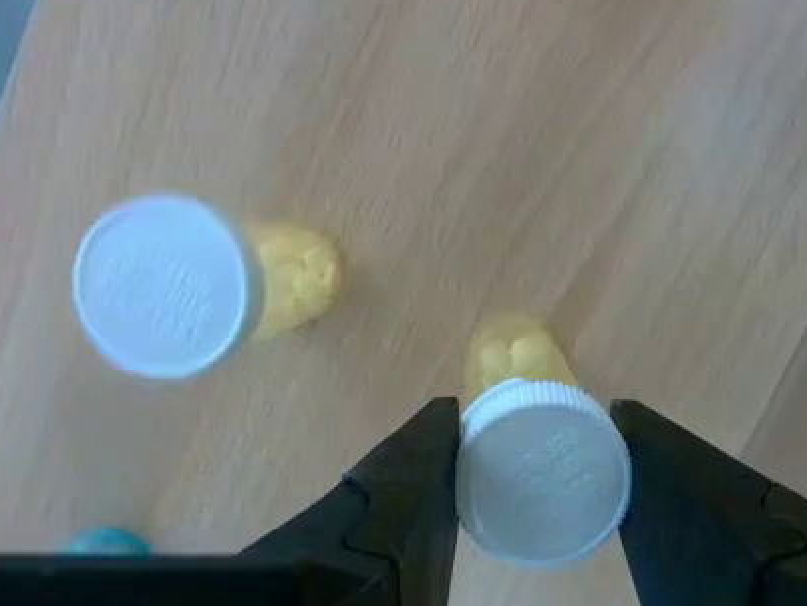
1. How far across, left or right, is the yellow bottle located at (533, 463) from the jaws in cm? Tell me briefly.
For the yellow bottle located at (533, 463): 0.4 centimetres left.
